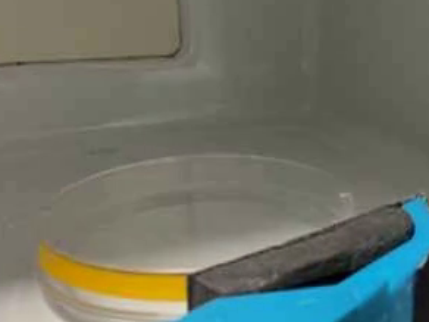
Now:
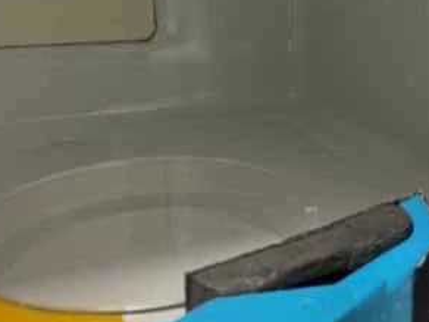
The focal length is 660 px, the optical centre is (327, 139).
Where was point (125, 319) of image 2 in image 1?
hidden
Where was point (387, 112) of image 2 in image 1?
[399, 117]
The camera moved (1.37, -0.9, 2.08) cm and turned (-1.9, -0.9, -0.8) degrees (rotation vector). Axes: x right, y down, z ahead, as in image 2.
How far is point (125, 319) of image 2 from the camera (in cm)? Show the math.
Same point in image 1: hidden, so can't triangulate
Estimated depth ≈ 15.0 cm
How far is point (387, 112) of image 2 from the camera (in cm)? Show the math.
Same point in image 1: (399, 117)
Lens distortion: small
Corrected for the turn = (399, 117) rotated by (1.9, 0.9, 0.8) degrees = (410, 96)
Parallax in x = 410 - 387 = 23 px
Pixels from centre = 410 - 327 = 83 px
Depth = (focal length · move right - pixels from centre · move ahead) / parallax = (660 · 1.37 - 83 · 2.08) / 23 = (904.2 - 172.64) / 23 = 731.56 / 23 = 31.8 cm
